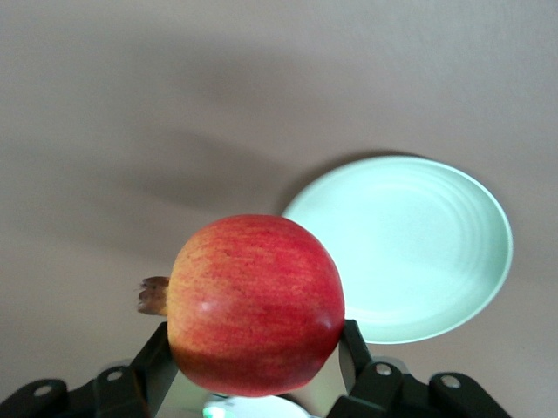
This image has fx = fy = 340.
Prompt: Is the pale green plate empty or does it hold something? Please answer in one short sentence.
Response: The pale green plate is empty.

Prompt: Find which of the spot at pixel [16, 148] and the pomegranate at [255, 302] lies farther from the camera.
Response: spot at pixel [16, 148]

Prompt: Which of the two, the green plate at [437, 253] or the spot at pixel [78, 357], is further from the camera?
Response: spot at pixel [78, 357]

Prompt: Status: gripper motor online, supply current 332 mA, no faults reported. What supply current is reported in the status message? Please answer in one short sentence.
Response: The reported supply current is 332 mA.

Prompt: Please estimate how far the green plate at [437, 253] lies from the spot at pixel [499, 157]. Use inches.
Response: 4

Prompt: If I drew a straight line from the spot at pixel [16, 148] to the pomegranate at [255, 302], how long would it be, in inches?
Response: 14

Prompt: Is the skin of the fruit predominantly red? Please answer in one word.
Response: Yes

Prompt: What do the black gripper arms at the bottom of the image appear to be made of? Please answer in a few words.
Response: Black plastic

